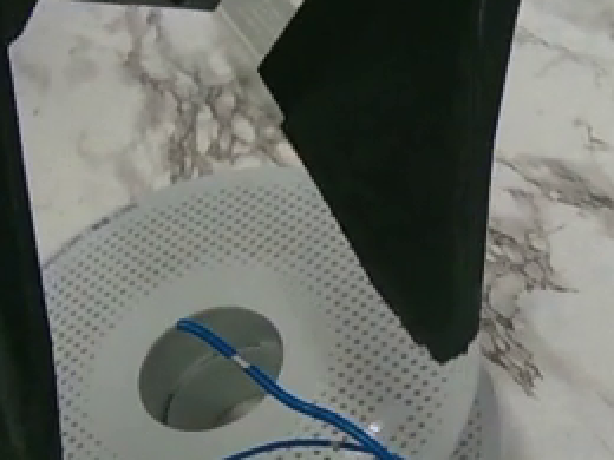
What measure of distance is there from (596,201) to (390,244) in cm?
28.2

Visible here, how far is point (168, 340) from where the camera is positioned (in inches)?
14.45

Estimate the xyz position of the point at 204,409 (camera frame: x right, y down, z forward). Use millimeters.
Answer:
(-38, 68, 357)

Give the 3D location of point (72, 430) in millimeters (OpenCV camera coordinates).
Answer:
(-83, 72, 345)

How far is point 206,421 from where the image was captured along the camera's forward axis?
1.147ft

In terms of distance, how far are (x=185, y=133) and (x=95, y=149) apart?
2.03 inches

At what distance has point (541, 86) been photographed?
50.3 cm

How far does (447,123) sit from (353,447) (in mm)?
161

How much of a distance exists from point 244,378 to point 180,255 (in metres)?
0.057

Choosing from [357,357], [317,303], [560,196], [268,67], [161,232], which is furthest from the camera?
[560,196]

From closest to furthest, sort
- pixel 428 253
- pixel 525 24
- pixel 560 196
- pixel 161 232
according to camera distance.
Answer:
pixel 428 253 < pixel 161 232 < pixel 560 196 < pixel 525 24

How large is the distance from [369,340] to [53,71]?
36.0 cm

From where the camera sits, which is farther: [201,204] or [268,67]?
[201,204]

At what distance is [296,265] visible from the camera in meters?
0.370

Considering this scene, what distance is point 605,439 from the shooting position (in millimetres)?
354

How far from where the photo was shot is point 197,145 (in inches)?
21.31

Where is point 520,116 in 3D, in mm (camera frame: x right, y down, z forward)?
(113, -61, 492)

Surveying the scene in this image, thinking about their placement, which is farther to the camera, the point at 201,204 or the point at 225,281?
the point at 201,204

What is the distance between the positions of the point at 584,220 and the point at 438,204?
0.913 feet

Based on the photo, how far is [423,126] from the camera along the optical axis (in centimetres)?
17.6

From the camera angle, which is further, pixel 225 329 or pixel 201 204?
pixel 201 204

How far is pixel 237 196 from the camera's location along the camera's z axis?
1.324ft

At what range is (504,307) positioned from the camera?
1.348 ft
